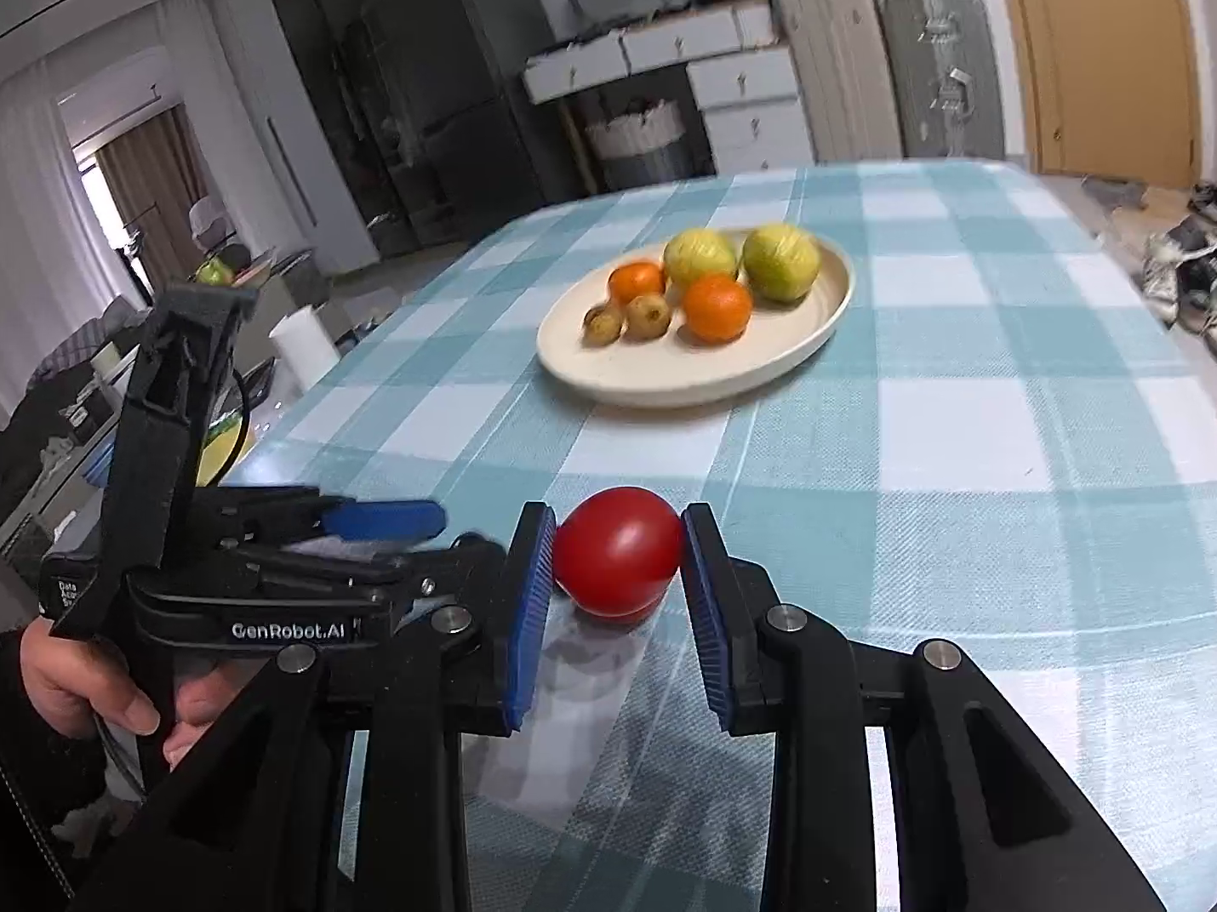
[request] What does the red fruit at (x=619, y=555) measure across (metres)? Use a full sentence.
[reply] Measured across, the red fruit at (x=619, y=555) comes to 0.027 metres.
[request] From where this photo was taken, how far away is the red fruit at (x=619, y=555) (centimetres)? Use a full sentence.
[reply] The red fruit at (x=619, y=555) appears at a camera distance of 10.6 centimetres.
